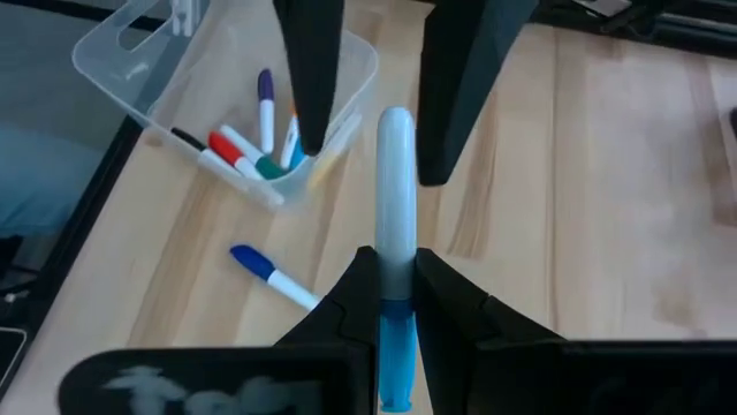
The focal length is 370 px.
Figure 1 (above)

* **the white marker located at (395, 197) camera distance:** 10 centimetres
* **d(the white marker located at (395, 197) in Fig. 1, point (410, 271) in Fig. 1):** 2 centimetres
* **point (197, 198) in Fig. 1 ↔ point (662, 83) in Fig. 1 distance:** 47 centimetres
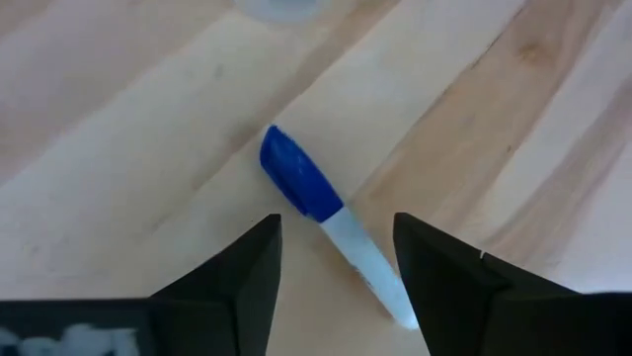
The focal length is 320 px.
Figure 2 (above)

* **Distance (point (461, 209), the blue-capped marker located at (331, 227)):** 6 centimetres
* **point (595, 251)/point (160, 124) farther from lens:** point (595, 251)
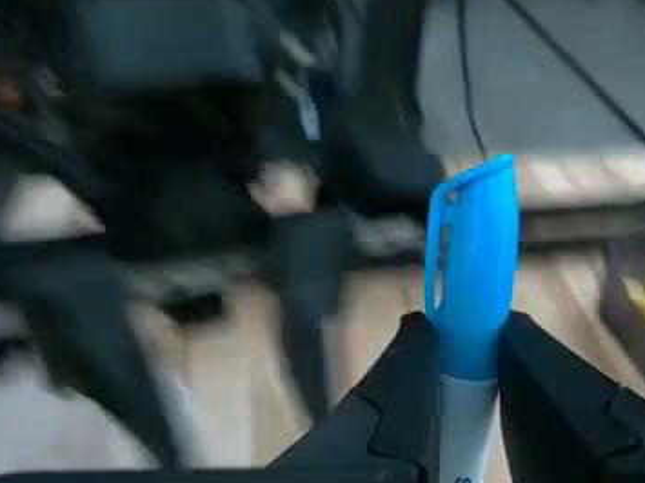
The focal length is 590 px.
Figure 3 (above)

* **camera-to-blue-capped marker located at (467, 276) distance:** 9 centimetres
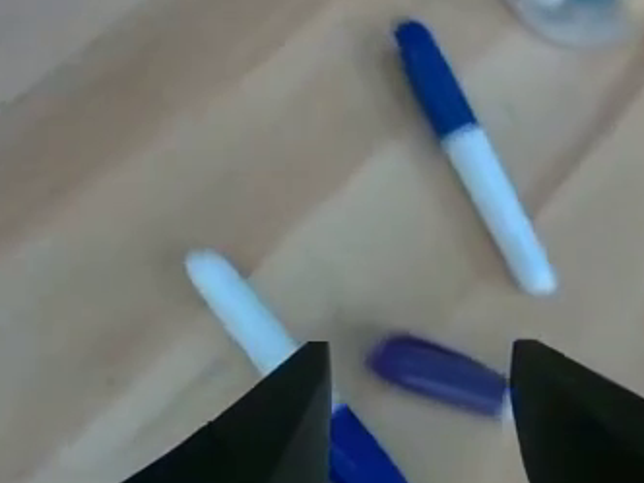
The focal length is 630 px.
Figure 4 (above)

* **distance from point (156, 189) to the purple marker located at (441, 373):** 9 centimetres
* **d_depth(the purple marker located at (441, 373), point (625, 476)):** 9 centimetres
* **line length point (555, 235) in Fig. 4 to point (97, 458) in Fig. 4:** 14 centimetres
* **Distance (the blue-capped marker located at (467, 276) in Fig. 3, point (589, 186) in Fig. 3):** 66 centimetres
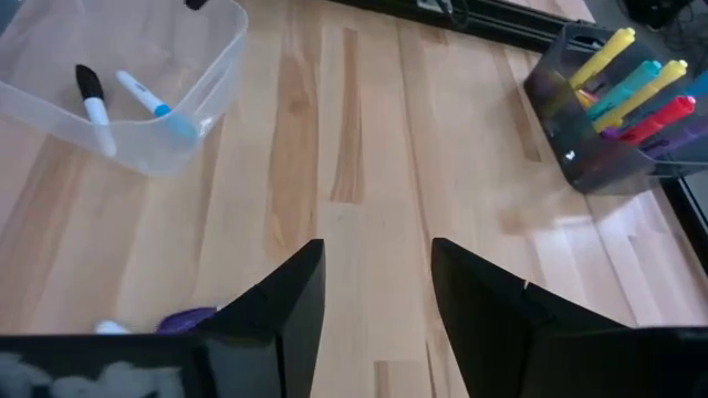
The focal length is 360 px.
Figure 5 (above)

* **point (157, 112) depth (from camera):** 29 centimetres
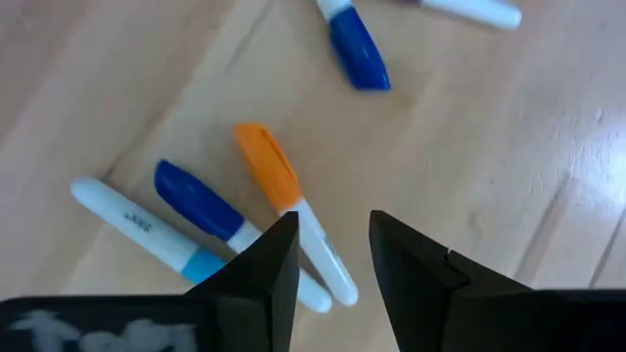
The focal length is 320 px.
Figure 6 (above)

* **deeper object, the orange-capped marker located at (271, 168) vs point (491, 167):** point (491, 167)
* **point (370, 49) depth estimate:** 13 centimetres
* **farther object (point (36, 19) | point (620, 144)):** point (620, 144)
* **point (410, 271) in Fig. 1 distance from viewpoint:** 10 centimetres
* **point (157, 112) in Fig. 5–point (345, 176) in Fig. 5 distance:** 17 centimetres
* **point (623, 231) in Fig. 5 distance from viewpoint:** 40 centimetres
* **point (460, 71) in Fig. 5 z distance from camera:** 45 centimetres
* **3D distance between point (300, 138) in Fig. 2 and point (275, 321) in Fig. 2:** 7 centimetres
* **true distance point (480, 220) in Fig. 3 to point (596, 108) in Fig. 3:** 292 centimetres
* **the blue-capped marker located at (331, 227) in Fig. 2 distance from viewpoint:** 12 centimetres
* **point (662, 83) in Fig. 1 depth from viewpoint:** 38 centimetres
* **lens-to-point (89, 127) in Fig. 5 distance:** 24 centimetres
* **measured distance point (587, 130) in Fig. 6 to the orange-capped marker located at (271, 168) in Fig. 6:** 17 centimetres
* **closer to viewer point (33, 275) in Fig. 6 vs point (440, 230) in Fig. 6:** point (33, 275) in Fig. 6
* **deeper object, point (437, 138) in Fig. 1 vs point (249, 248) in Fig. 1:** point (249, 248) in Fig. 1
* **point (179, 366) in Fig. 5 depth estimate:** 4 centimetres
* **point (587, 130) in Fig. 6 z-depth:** 17 centimetres
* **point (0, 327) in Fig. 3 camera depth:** 19 centimetres
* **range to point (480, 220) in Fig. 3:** 9 centimetres
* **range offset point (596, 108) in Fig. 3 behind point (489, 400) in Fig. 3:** 254 centimetres
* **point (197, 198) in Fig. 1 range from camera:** 31 centimetres
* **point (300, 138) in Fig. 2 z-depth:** 13 centimetres
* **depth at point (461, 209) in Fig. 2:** 14 centimetres
